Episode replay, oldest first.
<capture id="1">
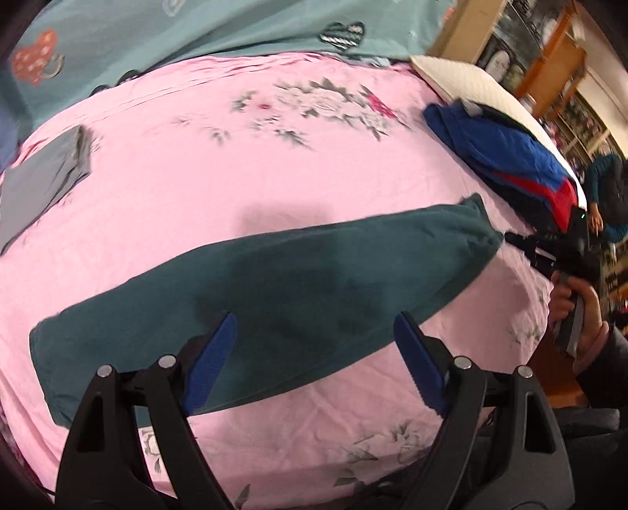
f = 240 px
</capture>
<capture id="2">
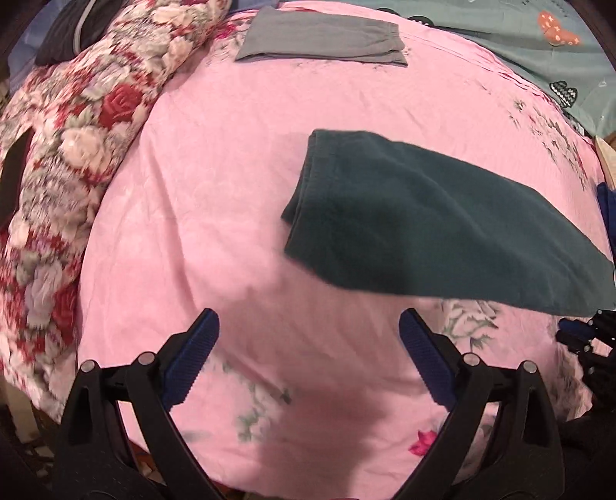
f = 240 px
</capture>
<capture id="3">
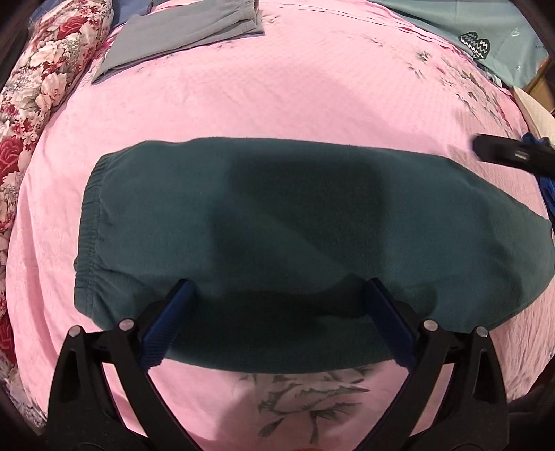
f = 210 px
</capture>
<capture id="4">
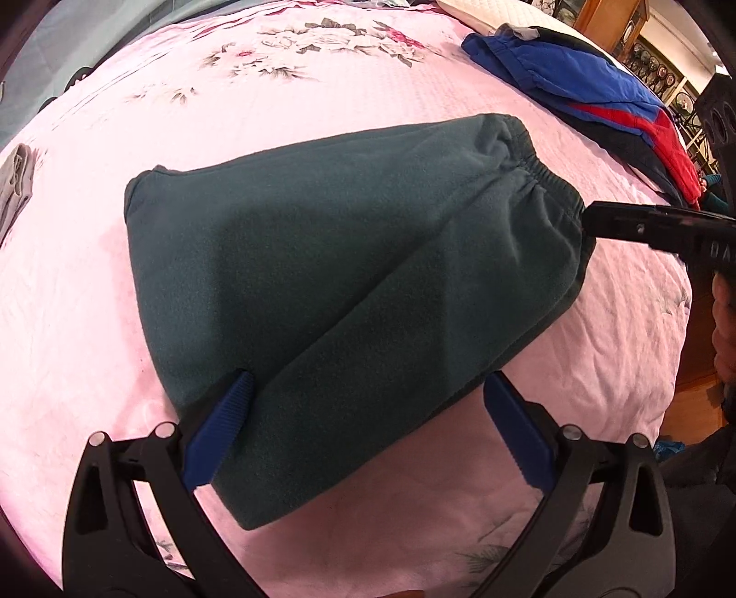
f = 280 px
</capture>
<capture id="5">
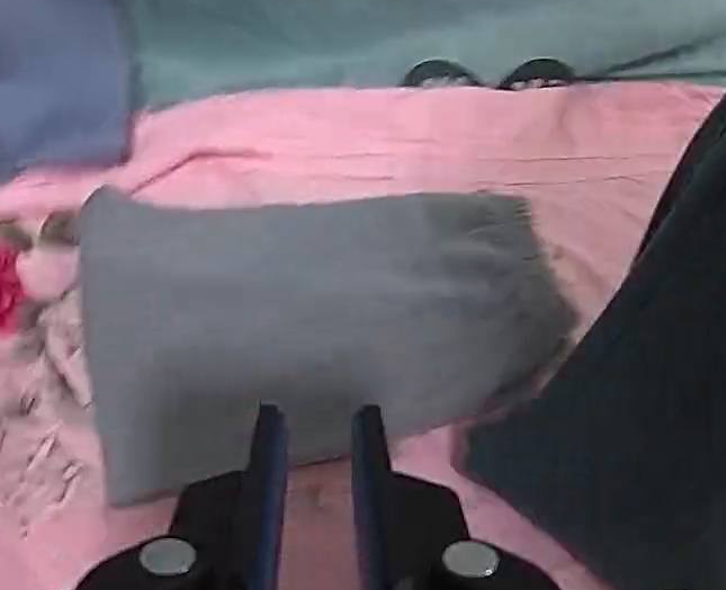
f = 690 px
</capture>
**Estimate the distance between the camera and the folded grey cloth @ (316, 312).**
366 mm.

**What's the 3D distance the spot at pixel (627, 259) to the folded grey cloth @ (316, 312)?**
217 mm.

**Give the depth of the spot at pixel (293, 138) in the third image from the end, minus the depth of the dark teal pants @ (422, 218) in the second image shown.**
-34 mm.

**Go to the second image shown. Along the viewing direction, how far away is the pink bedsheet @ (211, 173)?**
207 mm.

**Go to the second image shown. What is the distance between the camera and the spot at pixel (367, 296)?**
167 mm.

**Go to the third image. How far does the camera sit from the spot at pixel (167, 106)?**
159 mm.

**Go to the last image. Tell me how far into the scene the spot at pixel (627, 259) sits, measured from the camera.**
440 mm.

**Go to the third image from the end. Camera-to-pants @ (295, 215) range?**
112 mm.

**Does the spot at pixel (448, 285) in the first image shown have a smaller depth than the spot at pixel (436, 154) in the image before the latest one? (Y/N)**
N.

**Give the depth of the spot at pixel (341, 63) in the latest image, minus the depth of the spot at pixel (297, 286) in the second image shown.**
351 mm.

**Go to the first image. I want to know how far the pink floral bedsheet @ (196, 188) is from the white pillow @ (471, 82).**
785 mm.

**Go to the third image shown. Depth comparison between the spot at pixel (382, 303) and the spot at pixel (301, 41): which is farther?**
The spot at pixel (301, 41).

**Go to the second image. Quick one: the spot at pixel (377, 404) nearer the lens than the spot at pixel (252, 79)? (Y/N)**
Y.

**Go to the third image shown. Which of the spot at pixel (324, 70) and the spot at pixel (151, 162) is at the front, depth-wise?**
The spot at pixel (151, 162).

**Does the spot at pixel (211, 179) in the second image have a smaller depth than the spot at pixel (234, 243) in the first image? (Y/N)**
Y.

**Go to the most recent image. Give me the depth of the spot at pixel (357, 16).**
499 mm.

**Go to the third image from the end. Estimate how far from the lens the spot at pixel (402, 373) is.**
94 mm.

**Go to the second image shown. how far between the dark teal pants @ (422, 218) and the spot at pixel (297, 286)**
117 mm.

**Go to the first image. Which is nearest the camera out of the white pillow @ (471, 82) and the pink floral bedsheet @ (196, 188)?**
The pink floral bedsheet.

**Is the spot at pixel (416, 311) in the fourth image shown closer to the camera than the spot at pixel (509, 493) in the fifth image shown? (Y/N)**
Y.

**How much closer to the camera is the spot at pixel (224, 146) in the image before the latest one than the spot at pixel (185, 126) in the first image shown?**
133 mm.

